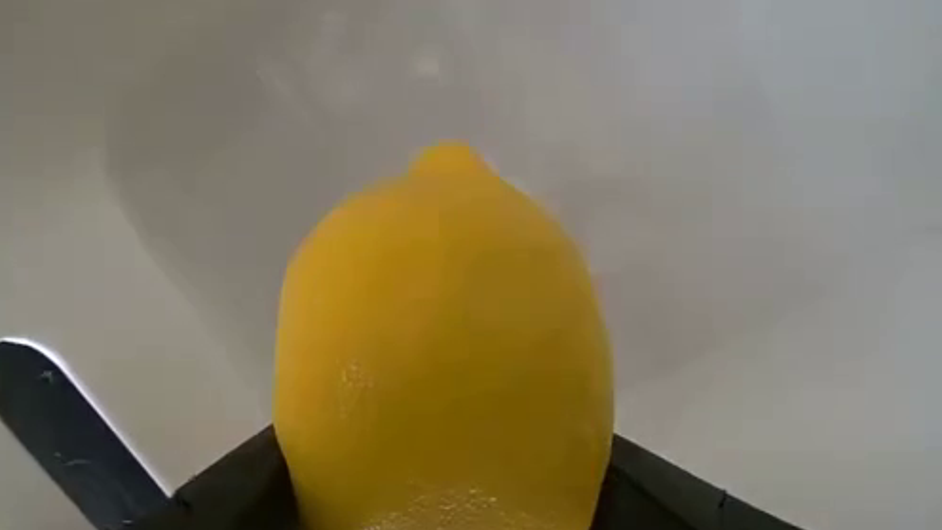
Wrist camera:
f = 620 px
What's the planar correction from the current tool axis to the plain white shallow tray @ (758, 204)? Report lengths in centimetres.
It's 7.7 centimetres right and 3.7 centimetres up.
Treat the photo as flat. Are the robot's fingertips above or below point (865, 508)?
The robot's fingertips appear above point (865, 508) in the photo.
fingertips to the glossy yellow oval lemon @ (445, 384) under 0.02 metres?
No
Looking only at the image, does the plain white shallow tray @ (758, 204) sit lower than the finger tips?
No.
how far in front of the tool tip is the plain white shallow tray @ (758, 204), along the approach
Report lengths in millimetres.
Estimated 48 millimetres.
